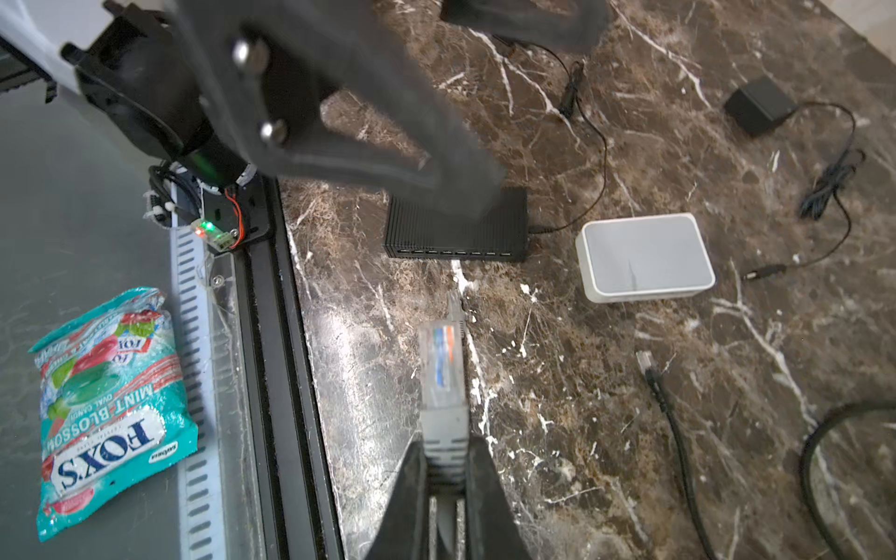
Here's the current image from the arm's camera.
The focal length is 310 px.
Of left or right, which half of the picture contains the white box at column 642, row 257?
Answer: right
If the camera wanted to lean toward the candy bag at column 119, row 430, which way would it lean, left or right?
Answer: left
